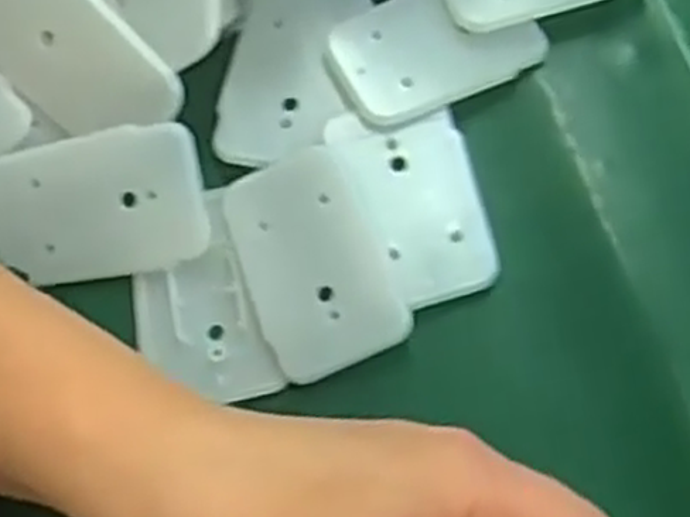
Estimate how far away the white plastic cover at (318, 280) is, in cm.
32.0
